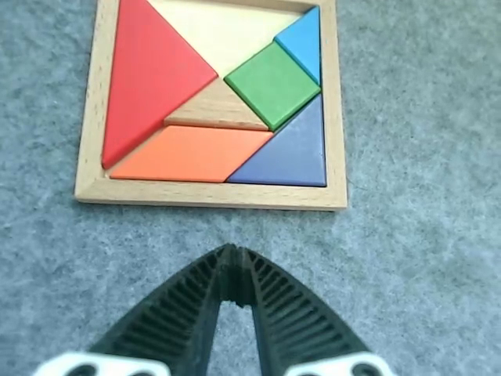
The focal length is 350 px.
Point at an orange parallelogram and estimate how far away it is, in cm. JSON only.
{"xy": [191, 153], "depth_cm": 16.3}
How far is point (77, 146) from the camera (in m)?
0.162
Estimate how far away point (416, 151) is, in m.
0.196
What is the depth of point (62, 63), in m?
0.170
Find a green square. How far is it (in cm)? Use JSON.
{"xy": [273, 84], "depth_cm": 17.8}
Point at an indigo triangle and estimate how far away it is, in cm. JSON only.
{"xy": [290, 148], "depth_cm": 17.3}
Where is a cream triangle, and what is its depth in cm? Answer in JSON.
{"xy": [219, 31], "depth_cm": 18.6}
